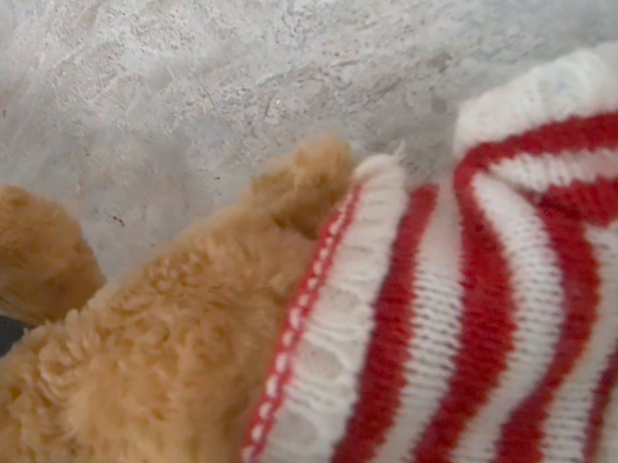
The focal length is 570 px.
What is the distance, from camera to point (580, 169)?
11.5cm

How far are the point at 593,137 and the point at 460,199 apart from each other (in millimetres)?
24

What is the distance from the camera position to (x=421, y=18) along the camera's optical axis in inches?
7.76

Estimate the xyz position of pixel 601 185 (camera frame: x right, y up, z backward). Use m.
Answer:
(0.049, 0.008, -0.115)

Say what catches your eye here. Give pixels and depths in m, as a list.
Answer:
- red-and-white striped sweater [494,353]: 0.108 m

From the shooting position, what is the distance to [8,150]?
32.3 cm

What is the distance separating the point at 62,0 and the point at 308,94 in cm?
19.2

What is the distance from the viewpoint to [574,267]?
0.366 feet

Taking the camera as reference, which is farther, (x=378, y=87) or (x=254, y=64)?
(x=254, y=64)

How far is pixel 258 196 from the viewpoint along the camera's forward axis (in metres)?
0.150

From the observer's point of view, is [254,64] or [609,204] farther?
[254,64]

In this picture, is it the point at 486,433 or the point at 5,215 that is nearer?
the point at 486,433

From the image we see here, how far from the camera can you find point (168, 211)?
246mm

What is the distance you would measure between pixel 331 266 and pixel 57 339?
0.066 meters

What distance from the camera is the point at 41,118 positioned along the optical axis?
0.307m

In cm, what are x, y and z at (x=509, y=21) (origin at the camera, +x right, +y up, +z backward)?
(5.7, 5.9, -18.3)

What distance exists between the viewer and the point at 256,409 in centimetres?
10.2

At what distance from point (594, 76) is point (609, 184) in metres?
0.019
